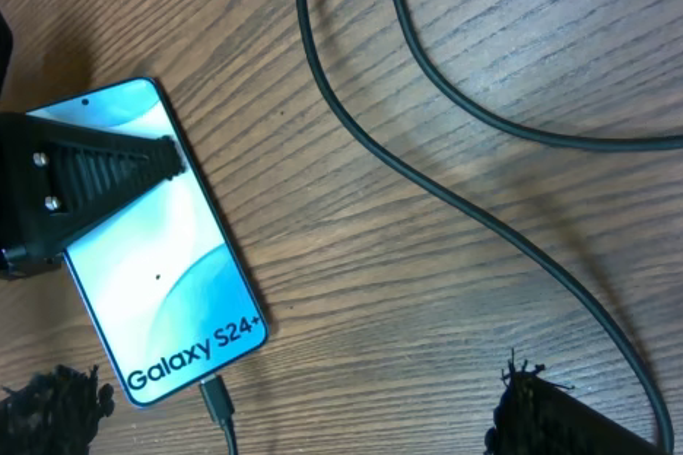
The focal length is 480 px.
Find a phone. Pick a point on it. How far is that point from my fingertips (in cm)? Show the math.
Where the fingertips would meet: at (301, 394), depth ≈ 9.5 cm
Phone: at (155, 266), depth ≈ 24.5 cm
Ahead = object depth − fingertip depth = 24.5 − 9.5 = 15.0 cm
Right of the fingertips ≈ -7.6 cm
Down from the fingertips ≈ -1.1 cm
Distance = √(ahead² + right² + down²) = √(15.0² + (-7.6)² + (-1.1)²) = 16.9 cm
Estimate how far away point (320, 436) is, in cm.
26.1
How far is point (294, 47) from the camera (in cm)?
22.3
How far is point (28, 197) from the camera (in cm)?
21.1
